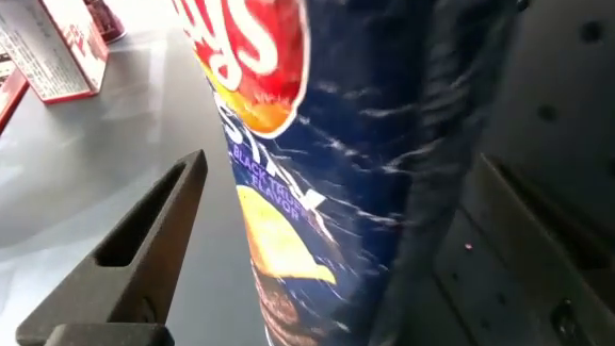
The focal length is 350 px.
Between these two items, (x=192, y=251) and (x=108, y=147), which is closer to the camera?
(x=192, y=251)

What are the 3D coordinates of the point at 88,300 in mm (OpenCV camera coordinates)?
(-43, 25, 69)

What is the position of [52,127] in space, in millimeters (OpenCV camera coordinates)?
(-237, -43, 329)

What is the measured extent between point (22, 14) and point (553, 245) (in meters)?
0.367

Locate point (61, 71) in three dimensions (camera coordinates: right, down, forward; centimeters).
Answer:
(-21.7, -9.0, 31.1)

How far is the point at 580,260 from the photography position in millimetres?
77

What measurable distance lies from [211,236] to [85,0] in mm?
311

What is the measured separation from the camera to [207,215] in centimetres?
25.2

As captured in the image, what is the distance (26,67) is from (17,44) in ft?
0.070

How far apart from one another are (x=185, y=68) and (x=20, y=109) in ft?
0.544

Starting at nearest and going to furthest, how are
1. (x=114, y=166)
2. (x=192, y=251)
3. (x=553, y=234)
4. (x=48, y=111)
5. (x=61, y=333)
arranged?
(x=61, y=333)
(x=553, y=234)
(x=192, y=251)
(x=114, y=166)
(x=48, y=111)

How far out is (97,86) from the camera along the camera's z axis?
13.35 inches

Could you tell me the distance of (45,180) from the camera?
0.282m

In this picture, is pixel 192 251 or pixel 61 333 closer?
pixel 61 333

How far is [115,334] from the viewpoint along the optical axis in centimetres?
6.2

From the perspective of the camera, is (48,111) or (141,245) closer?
(141,245)

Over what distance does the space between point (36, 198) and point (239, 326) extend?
0.196m

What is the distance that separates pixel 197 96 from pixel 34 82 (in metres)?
0.138

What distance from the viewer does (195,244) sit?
236mm

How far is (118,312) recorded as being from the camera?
0.224 ft

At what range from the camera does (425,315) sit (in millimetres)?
186

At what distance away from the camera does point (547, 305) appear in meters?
0.082

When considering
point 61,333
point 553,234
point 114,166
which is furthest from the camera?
point 114,166
